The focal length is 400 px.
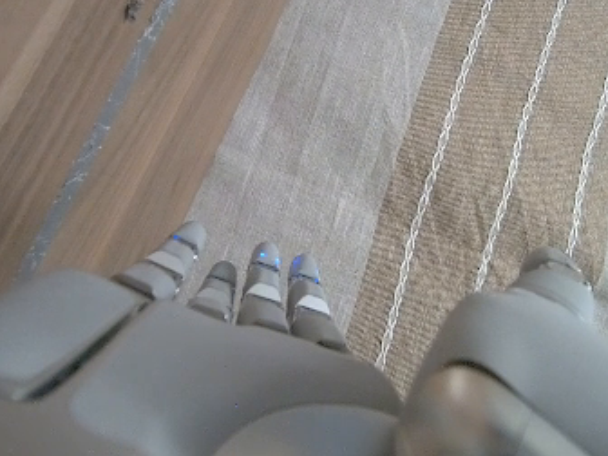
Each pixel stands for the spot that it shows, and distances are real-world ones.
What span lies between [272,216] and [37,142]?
332 millimetres

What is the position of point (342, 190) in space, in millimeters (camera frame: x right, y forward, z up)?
(56, 553, 47)

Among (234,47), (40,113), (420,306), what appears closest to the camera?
(40,113)

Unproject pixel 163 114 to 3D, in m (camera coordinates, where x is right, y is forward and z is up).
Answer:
(-0.119, 0.358, 0.090)

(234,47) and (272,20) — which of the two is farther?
(272,20)

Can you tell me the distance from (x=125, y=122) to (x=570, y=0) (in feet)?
2.21

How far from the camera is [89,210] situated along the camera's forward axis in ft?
1.01

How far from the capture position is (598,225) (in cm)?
55.0

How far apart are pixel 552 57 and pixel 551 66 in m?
0.01

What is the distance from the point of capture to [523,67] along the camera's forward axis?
583mm

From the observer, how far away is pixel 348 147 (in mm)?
559

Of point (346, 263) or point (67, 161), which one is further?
point (346, 263)

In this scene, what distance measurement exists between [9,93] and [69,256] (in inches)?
5.37

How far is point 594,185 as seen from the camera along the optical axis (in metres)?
0.56

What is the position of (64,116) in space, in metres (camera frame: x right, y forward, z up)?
(-0.135, 0.240, 0.058)

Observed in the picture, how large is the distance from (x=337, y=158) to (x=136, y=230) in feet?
0.91

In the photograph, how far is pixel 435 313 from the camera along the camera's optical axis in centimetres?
53.7

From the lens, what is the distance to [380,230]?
1.798 feet

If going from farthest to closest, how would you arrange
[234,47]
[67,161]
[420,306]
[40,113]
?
[420,306] → [234,47] → [67,161] → [40,113]

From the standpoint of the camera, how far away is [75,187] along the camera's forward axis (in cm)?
27.9

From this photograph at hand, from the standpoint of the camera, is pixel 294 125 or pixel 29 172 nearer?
pixel 29 172

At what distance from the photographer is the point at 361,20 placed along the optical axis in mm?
583

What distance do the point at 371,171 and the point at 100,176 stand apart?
352 millimetres
